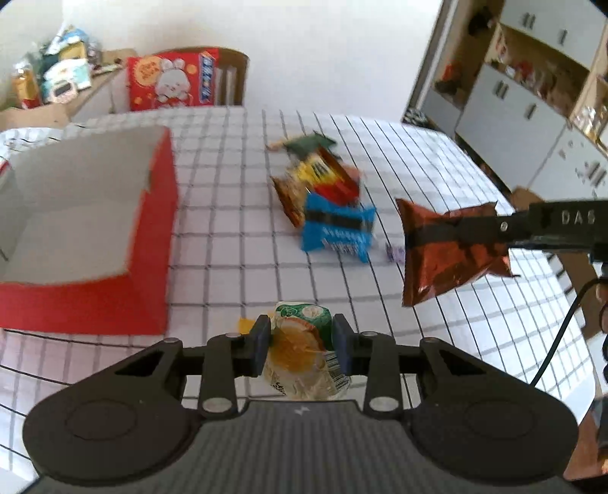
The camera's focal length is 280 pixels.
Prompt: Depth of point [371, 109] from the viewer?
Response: 1.255 meters from the camera.

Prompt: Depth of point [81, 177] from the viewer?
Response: 0.294 meters from the camera.

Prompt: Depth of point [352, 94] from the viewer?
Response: 1.179 meters from the camera.

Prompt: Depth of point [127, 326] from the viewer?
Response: 0.221 meters from the camera.

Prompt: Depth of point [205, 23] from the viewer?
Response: 0.792 meters from the camera.

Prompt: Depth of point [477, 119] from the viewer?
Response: 1.987 meters from the camera.

